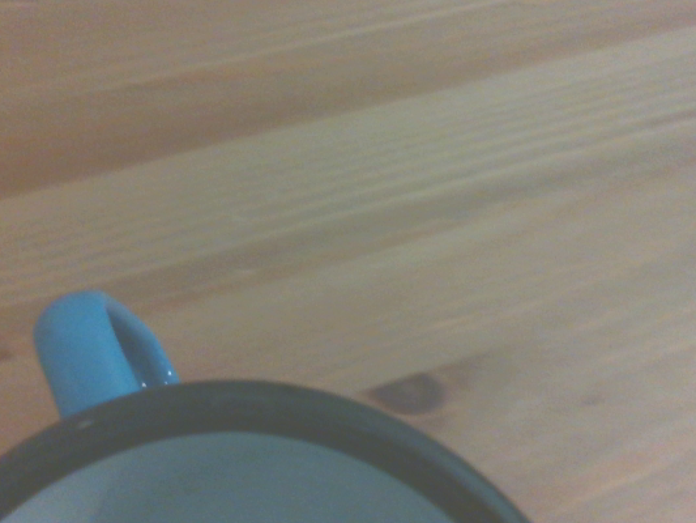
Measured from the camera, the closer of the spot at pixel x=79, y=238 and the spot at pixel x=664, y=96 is the spot at pixel x=79, y=238.
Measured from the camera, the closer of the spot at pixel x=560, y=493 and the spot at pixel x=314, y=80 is the spot at pixel x=560, y=493.
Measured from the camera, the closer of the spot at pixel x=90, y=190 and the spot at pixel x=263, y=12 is the spot at pixel x=90, y=190.
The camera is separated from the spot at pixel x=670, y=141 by 13 in.
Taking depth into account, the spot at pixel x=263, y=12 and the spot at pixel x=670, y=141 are 7 in apart.
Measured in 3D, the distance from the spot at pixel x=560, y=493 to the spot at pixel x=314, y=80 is 7 in.
